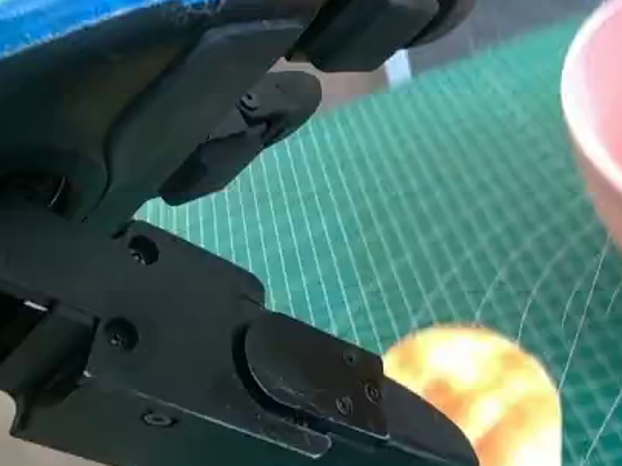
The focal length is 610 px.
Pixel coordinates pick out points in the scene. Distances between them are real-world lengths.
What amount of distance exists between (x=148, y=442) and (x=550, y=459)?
0.566ft

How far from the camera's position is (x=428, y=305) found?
0.994 ft

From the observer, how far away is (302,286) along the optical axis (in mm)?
334

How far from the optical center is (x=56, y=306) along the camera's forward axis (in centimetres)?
7.3

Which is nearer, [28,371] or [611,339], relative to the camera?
[28,371]

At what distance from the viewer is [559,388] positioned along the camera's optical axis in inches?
10.06

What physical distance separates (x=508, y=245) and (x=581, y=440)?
0.11 meters

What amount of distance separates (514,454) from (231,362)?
0.15 metres

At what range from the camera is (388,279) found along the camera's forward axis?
322mm

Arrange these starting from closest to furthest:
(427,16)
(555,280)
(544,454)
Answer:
(427,16) < (544,454) < (555,280)

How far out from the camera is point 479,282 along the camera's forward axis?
30.3 centimetres

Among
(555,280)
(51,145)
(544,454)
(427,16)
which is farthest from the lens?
(555,280)

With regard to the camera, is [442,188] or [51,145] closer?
[51,145]

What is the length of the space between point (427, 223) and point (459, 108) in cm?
10.1

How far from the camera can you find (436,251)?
0.32 meters

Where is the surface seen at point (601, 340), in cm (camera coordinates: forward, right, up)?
(26.5, 12.5, -4.7)

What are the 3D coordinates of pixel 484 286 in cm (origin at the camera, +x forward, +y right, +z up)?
(30.0, 8.5, -2.7)

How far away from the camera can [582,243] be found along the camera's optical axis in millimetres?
300

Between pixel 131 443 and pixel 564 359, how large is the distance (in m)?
0.23

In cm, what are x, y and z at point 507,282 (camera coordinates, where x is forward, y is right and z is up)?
(29.9, 9.6, -2.4)

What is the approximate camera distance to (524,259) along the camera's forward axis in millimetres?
305

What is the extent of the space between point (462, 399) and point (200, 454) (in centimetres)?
14.1

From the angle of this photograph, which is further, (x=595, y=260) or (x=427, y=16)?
(x=595, y=260)
